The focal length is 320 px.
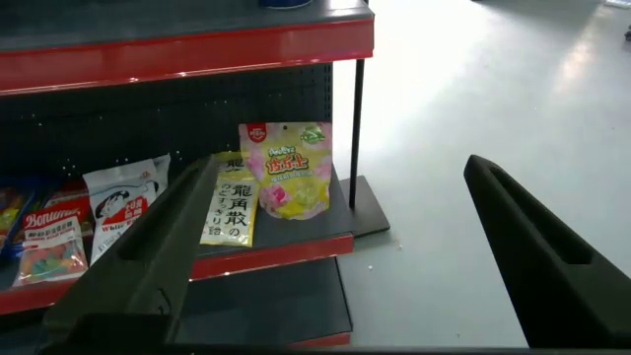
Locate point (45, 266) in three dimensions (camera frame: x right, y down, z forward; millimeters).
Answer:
(-508, 166, 606)

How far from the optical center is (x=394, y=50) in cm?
210.6

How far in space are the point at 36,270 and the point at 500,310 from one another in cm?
123.4

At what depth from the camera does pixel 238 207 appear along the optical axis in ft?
2.214

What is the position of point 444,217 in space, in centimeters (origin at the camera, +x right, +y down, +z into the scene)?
(51.2, 15.5, 127.8)

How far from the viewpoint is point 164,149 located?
78.7 centimetres

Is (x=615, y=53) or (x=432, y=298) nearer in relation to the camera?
(x=432, y=298)

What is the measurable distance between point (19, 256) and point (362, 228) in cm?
95.5

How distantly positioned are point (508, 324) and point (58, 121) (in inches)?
52.80

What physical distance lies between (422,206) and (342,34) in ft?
3.563

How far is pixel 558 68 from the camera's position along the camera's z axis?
2037 millimetres

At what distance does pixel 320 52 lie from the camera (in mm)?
349

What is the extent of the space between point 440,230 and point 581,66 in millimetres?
1726

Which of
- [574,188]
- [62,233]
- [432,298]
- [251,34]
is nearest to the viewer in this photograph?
[251,34]

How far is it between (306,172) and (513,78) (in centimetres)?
191.0

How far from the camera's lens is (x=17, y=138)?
2.296 ft

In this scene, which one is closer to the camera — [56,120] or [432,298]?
[56,120]

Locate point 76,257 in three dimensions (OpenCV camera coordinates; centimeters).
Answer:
(-45.5, 15.1, 61.2)

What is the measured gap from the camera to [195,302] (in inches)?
37.69

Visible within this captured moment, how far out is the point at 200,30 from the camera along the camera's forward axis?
32.5cm

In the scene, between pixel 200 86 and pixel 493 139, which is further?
pixel 493 139

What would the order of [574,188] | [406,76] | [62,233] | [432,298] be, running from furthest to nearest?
[406,76] → [574,188] → [432,298] → [62,233]

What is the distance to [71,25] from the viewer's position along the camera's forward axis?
35.2cm
